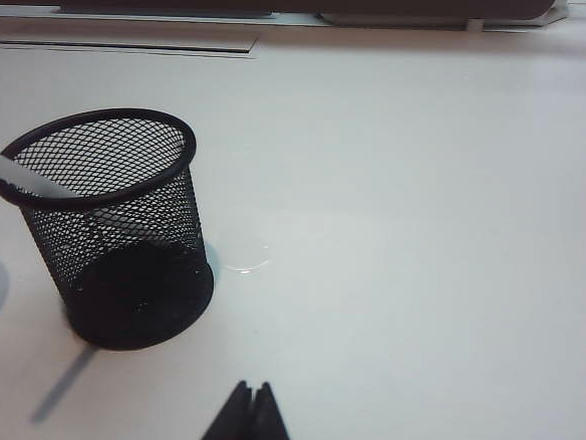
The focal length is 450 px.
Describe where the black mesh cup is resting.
The black mesh cup is on a white tabletop.

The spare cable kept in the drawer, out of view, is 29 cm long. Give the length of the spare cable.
29 cm

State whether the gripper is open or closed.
It looks closed.

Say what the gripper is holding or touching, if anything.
The gripper doesn't appear to be holding or touching anything.

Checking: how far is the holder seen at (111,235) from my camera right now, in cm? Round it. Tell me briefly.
Close to 21 cm.

